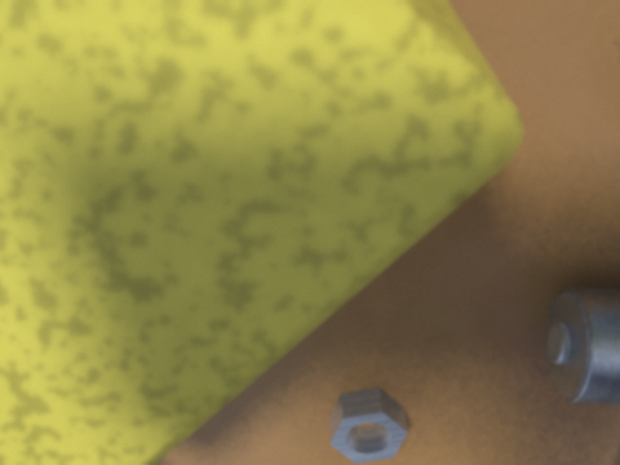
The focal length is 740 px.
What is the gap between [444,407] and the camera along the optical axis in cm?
10.9

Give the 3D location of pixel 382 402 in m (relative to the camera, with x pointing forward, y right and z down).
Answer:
(0.104, 0.010, 0.024)

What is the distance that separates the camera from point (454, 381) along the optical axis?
0.350 ft

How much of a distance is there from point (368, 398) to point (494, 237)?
3.0 cm

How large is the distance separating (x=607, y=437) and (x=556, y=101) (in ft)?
0.19

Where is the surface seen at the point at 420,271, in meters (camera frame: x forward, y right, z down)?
(0.096, 0.014, 0.005)

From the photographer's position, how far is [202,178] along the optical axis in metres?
0.05

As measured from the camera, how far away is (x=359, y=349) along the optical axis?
0.10m

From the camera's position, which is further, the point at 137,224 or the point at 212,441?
the point at 212,441

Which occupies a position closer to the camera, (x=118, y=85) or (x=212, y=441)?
(x=118, y=85)

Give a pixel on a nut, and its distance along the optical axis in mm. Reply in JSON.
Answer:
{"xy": [367, 437], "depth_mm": 110}

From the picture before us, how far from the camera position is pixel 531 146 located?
3.40 inches

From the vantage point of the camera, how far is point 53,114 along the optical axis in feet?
0.14

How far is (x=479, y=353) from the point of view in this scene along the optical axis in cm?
10.4

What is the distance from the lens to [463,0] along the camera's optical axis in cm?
7.7

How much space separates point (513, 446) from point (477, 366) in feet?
0.06

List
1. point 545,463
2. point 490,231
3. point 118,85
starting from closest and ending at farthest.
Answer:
point 118,85 → point 490,231 → point 545,463
